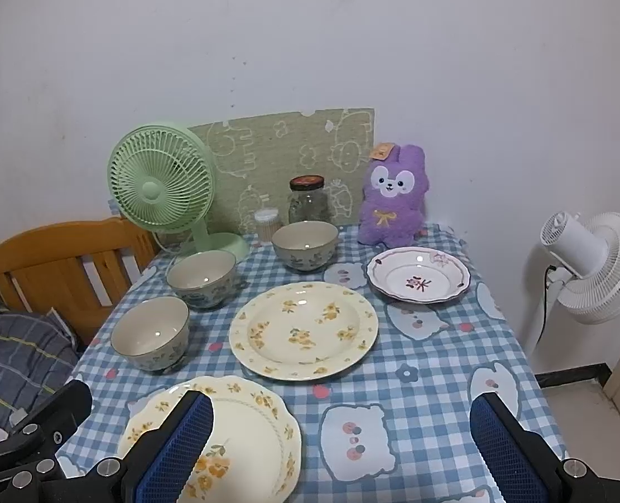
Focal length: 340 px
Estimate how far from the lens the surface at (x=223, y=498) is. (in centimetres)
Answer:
~27.0 cm
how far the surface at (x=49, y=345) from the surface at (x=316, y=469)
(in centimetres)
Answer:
~99.2 cm
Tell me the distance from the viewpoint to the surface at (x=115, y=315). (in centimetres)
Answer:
~58.8 cm
